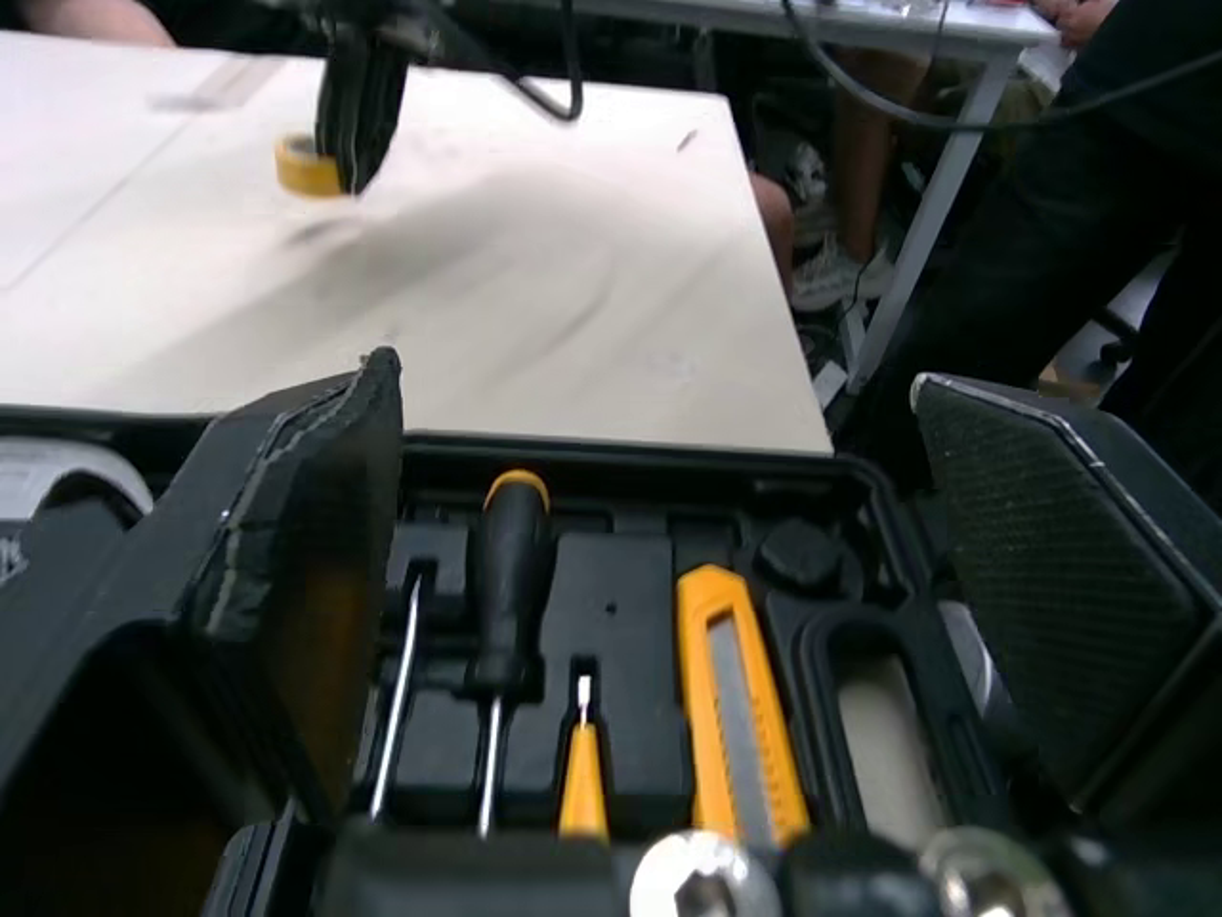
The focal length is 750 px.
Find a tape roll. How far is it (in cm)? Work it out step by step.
Pixel: (308, 172)
Opposite edges: (305, 137), (311, 196)
Size in the image = √((311 - 305)² + (196 - 137)²) = 59 px
Real size ≈ 3.1 cm
Distance = focal length · real size / size in the image = 750 · 3.1 / 59 = 39.4 cm
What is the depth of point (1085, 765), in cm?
6.6
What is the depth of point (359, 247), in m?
0.408
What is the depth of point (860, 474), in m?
0.272
